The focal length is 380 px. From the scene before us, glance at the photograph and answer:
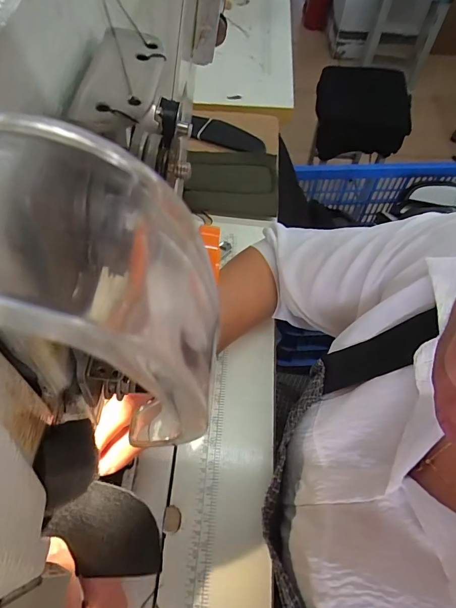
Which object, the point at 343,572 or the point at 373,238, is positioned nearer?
the point at 343,572

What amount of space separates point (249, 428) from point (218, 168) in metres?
0.42

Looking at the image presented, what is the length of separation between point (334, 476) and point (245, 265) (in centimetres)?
23.5

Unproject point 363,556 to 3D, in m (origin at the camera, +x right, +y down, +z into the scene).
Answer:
(0.089, 0.166, 0.249)

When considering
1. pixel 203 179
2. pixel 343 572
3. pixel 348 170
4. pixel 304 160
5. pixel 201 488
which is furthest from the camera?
pixel 304 160

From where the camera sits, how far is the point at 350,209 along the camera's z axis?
104.8 centimetres

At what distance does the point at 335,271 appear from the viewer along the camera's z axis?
14.59 inches

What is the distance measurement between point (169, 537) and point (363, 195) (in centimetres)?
91.4

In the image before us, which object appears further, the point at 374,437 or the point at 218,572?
the point at 218,572

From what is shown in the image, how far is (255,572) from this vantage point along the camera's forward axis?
374 millimetres

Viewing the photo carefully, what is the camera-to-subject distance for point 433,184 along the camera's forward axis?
0.95 metres

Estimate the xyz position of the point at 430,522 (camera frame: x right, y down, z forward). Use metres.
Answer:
(0.116, 0.126, 0.217)

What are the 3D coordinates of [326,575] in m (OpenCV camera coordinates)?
(0.068, 0.188, 0.262)

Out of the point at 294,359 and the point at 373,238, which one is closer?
the point at 373,238

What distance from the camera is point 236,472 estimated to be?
421 millimetres

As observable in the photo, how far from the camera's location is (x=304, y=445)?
1.082ft

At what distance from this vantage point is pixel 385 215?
105.1cm

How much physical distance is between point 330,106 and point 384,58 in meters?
0.98

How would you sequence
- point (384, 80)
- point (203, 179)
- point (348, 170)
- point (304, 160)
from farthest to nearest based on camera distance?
point (304, 160) > point (384, 80) > point (348, 170) > point (203, 179)

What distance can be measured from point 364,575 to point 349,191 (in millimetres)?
910

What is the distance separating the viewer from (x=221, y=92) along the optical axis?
2.475 ft

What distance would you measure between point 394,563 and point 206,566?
21.5 cm

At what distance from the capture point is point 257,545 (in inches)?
15.14
